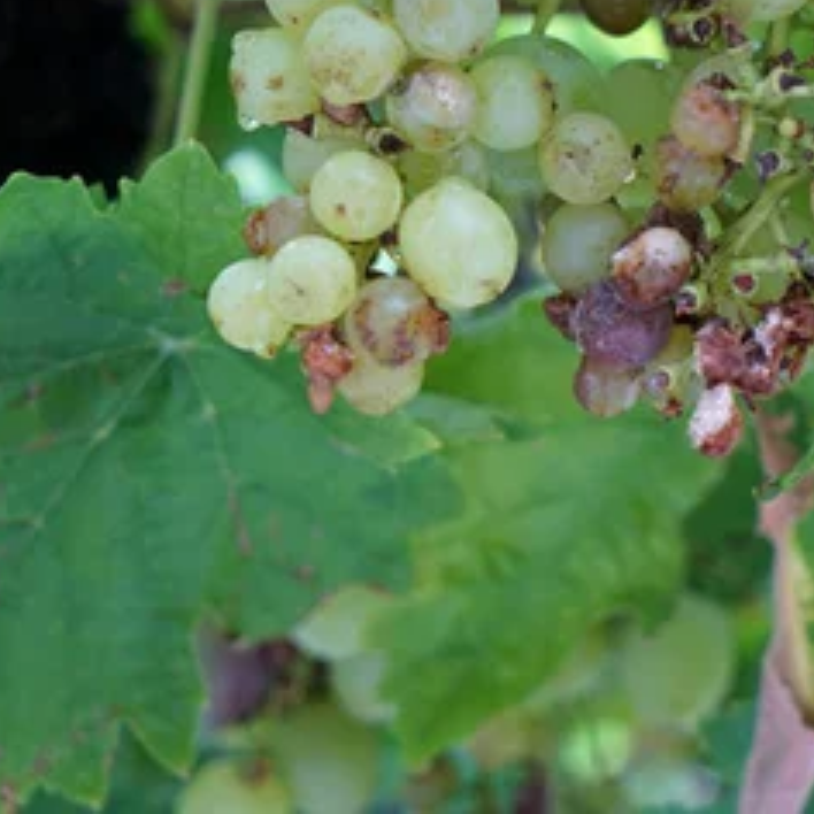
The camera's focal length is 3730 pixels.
**Question:** So which is further, the spot at pixel (529, 546) or the white grape at pixel (457, 246)?
**Answer:** the spot at pixel (529, 546)

**Question:** What's the 3D distance the white grape at pixel (457, 246) to the spot at pixel (529, 546), in centimetres? Round it.
**Answer:** 16 cm

**Question:** Of the two, the spot at pixel (539, 81) and the spot at pixel (36, 384), which one is farther back?
**Answer:** the spot at pixel (36, 384)

**Question:** I need the actual distance from the spot at pixel (539, 81) to the spot at pixel (36, 384), not the on-screen one. In centimetres, please. Round it.
**Answer:** 10 cm

**Question:** Checking: how far is the spot at pixel (94, 305) from my camera right now, in centimetres? Round it.
**Answer:** 47 cm

